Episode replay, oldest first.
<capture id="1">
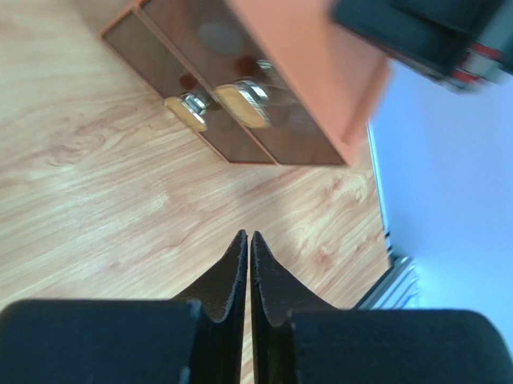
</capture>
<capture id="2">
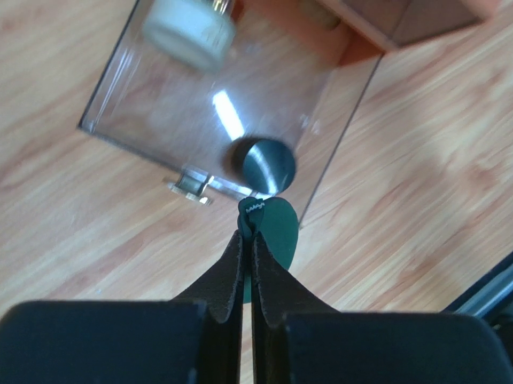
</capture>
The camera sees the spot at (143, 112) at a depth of twenty-seven centimetres.
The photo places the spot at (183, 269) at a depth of twenty-nine centimetres.
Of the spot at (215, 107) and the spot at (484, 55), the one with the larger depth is the spot at (484, 55).
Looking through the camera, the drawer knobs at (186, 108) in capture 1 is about twenty-seven centimetres away.
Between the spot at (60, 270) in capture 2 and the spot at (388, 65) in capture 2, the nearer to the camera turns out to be the spot at (60, 270) in capture 2.
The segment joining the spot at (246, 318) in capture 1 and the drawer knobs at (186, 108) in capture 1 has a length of twenty-two centimetres.
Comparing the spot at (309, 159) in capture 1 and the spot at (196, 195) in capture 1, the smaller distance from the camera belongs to the spot at (309, 159) in capture 1.
